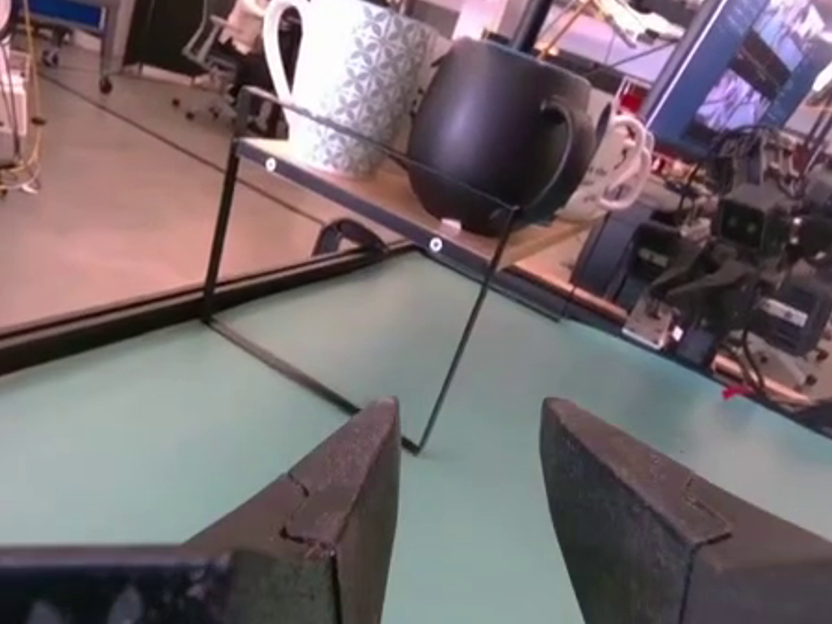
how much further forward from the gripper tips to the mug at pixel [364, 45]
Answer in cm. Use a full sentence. Along the gripper's pointing direction, the mug at pixel [364, 45] lies ahead of the fingertips by 29.6 cm.
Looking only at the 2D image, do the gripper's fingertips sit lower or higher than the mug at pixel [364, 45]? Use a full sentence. In the 2D image, the gripper's fingertips appear lower than the mug at pixel [364, 45].
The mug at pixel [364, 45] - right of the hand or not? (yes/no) No
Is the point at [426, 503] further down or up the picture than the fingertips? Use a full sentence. In the picture, the point at [426, 503] appears further down.
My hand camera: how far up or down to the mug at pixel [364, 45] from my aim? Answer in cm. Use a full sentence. Measured in the wrist cam image, the mug at pixel [364, 45]'s vertical distance from the end effector's aim line is 8.7 cm up.
